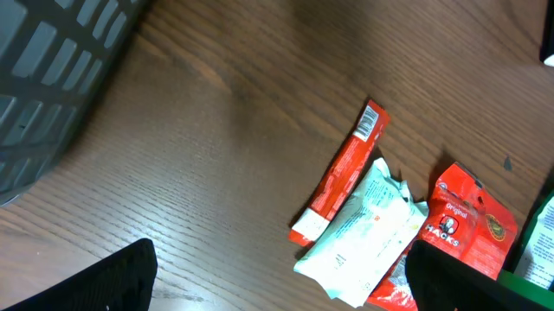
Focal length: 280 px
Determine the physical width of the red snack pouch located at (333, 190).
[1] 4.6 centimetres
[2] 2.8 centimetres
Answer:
2
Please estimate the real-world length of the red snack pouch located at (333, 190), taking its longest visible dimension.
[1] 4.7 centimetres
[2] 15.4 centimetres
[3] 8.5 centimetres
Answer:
2
